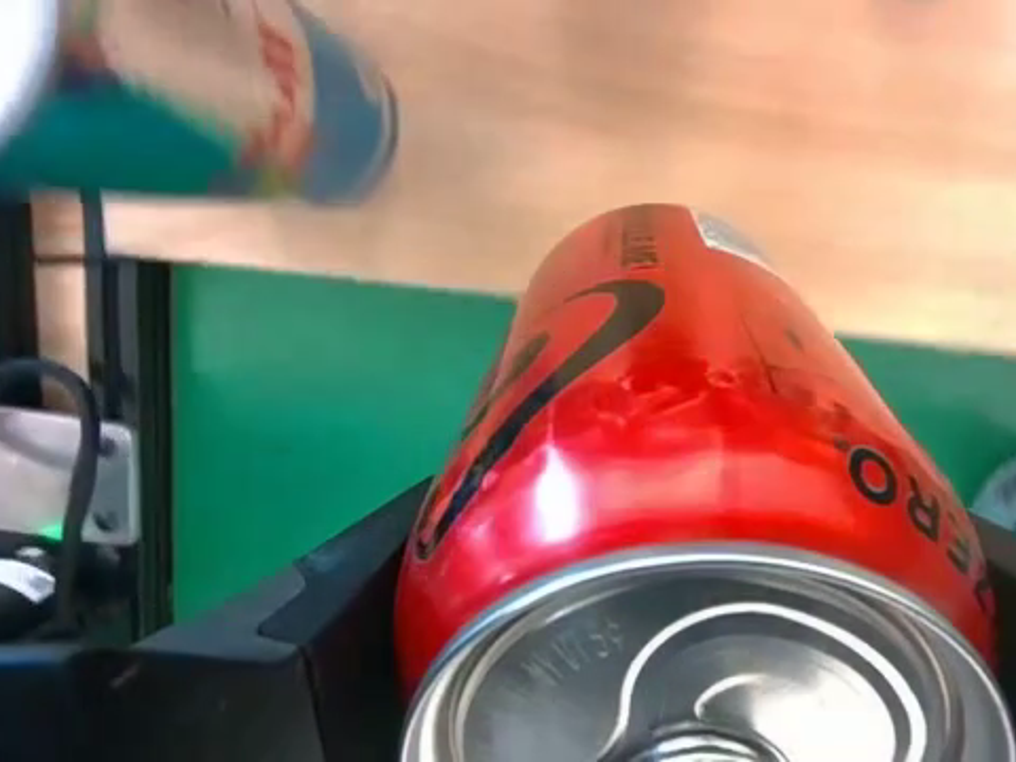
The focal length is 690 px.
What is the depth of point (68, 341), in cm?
27.1
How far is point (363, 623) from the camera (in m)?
0.068
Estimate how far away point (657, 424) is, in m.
0.060
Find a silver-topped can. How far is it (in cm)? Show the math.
Pixel: (739, 652)
Endpoints: (443, 652), (976, 652)
Span in the image = 976 − 443 = 533 px
Actual span ≈ 4.5 cm
Distance = focal length × actual span ÷ span in the image = 690 × 4.5 ÷ 533 = 5.8 cm
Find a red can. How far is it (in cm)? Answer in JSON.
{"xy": [688, 458], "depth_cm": 5.7}
